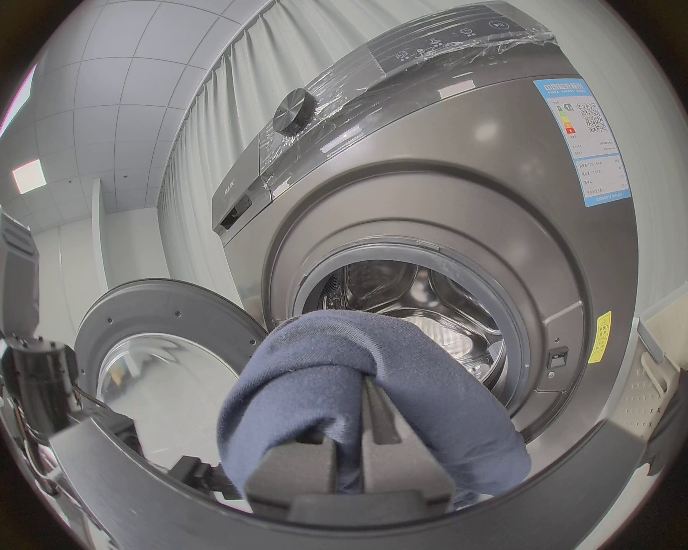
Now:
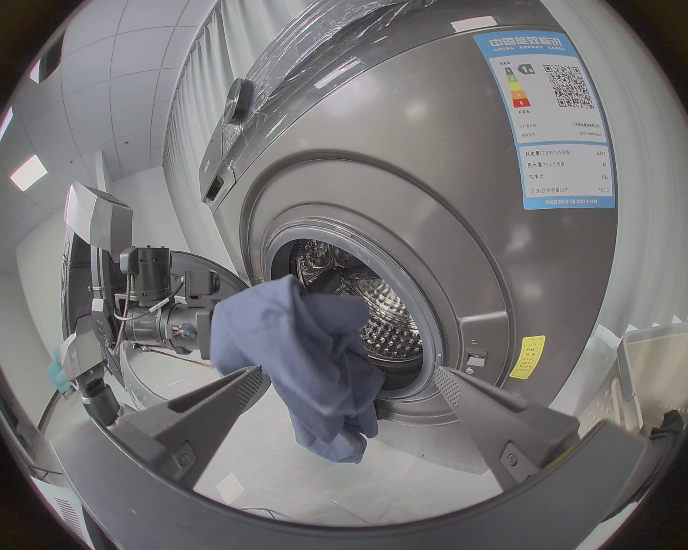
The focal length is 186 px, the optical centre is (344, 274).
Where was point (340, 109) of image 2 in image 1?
[433, 124]
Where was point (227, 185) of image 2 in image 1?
[257, 206]
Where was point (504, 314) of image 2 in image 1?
[580, 303]
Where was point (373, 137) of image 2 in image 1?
[468, 151]
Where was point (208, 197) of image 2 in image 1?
[222, 224]
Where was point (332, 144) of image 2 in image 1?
[422, 156]
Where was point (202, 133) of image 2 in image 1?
[203, 175]
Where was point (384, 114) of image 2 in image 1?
[477, 133]
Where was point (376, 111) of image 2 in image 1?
[470, 130]
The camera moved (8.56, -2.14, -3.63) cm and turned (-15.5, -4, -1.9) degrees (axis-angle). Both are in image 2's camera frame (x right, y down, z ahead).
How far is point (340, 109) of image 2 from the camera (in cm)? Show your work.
Same point in image 1: (433, 124)
Lens distortion: too large to triangulate
Depth by eye ≈ 11.1 cm
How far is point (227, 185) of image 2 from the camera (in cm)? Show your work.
Same point in image 1: (257, 206)
Lens distortion: too large to triangulate
Depth by eye ≈ 25.8 cm
